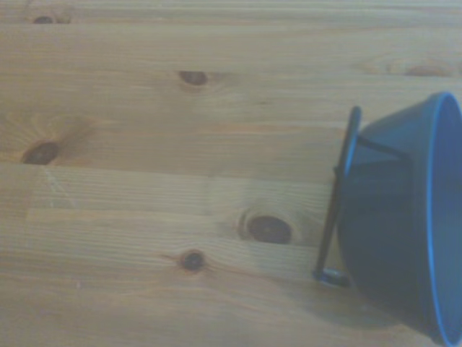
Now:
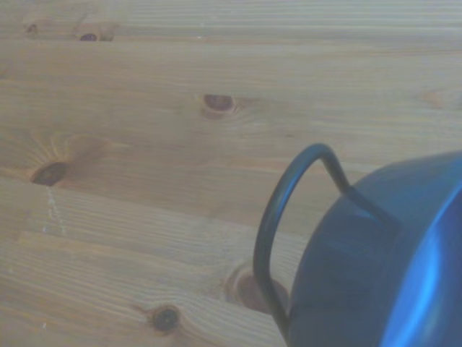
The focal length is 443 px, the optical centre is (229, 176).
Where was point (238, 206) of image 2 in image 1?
[233, 164]
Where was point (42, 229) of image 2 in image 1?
[49, 205]
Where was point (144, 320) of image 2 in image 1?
[174, 265]
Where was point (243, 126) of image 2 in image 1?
[222, 97]
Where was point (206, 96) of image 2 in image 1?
[181, 73]
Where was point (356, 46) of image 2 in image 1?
[303, 26]
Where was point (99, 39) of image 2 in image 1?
[55, 22]
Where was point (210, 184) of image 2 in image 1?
[204, 149]
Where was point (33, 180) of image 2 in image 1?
[24, 161]
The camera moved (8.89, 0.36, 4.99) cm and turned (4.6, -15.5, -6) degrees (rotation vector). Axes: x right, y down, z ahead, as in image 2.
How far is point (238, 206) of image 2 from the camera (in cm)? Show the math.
In image 1: (233, 164)
Lens distortion: small
Without the rotation = (233, 164) rotated by (-4.6, 15.5, 6) degrees = (355, 207)
Shift in x = 355 - 238 = 117 px
Pixels from centre = 355 - 229 = 126 px
Depth = (focal length * move right - pixels from centre * move ahead) / shift = (443 * 8.89 - 126 * 4.99) / 117 = (3938.27 - 628.74) / 117 = 3309.53 / 117 = 28.3 cm
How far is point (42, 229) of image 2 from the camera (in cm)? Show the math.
In image 1: (49, 205)
Lens distortion: small
Without the rotation = (49, 205) rotated by (-4.6, 15.5, 6) degrees = (173, 226)
Shift in x = 173 - 42 = 131 px
Pixels from centre = 173 - 229 = -56 px
Depth = (focal length * move right - pixels from centre * move ahead) / shift = (443 * 8.89 - (-56) * 4.99) / 131 = (3938.27 - (-279.44)) / 131 = 4217.71 / 131 = 32.2 cm
